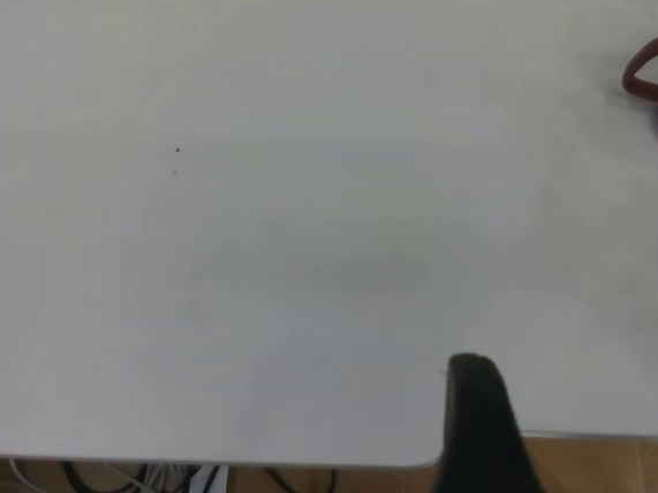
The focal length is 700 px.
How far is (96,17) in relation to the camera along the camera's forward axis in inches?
24.39

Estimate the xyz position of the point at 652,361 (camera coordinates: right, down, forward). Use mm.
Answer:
(223, 79, 485)

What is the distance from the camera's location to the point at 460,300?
0.507 metres

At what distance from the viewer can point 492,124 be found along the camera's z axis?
0.565m

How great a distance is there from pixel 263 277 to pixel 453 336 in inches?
5.67

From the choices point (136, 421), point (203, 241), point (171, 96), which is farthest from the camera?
point (171, 96)

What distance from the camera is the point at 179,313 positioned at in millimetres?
510

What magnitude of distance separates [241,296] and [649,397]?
0.290 metres

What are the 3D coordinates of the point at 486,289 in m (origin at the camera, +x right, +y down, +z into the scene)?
(0.115, 0.031, 0.510)

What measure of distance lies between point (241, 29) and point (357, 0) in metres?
0.105

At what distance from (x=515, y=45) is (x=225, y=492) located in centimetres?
114.7

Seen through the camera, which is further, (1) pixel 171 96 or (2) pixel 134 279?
(1) pixel 171 96

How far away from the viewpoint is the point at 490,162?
55.1cm

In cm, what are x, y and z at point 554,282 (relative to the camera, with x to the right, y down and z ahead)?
(16.4, 2.6, 51.0)

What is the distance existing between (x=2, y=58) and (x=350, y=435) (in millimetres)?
426

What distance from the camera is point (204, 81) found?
590 millimetres

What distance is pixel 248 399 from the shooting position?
484 mm

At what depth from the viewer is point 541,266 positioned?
515mm

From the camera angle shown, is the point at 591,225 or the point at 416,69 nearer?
the point at 591,225

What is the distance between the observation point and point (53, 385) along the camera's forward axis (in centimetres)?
49.2

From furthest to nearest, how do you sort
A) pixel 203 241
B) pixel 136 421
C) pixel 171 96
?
1. pixel 171 96
2. pixel 203 241
3. pixel 136 421

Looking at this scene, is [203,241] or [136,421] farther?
[203,241]

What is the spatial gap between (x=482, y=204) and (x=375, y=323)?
12.6 centimetres
